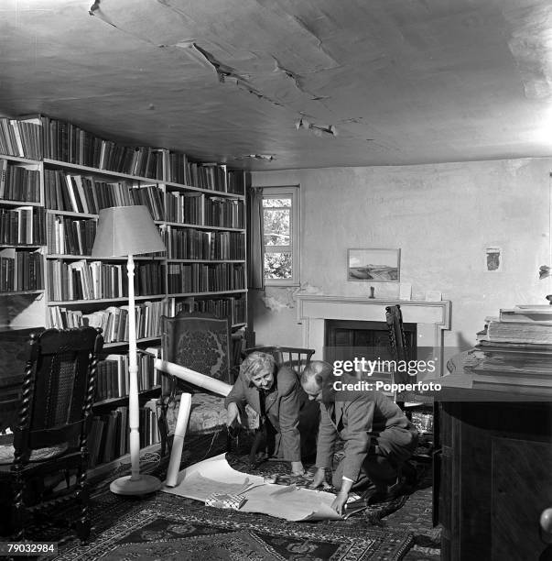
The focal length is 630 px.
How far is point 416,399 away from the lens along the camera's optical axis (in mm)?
4812

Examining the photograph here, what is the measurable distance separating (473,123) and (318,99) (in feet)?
4.41

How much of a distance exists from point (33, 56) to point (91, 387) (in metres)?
1.69

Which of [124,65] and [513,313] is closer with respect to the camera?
[513,313]

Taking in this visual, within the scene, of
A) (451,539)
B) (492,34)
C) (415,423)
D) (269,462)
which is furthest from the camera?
(415,423)

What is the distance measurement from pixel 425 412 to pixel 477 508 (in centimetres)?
509

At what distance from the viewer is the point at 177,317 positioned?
516cm

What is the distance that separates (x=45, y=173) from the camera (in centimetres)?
432

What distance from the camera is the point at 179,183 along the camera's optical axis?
5816 millimetres

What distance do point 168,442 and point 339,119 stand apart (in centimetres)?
269

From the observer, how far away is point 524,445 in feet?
3.97

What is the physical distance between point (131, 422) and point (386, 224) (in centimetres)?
365

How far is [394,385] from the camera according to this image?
5.77 meters

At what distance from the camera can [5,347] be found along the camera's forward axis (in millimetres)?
3916

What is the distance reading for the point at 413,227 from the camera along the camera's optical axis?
6641 millimetres

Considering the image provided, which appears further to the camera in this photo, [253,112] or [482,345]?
[253,112]

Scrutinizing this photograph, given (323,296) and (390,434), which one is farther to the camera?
(323,296)

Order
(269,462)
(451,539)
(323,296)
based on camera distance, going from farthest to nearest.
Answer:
1. (323,296)
2. (269,462)
3. (451,539)

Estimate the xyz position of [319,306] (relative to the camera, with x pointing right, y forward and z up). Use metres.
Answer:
(0.49, 6.98, -0.29)

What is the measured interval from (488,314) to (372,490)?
119 inches

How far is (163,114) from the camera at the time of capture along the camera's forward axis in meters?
4.34

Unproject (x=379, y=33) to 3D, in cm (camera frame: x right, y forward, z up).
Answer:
(46, 284, 111)

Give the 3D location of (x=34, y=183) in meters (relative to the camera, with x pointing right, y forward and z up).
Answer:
(-1.63, 4.25, 0.65)
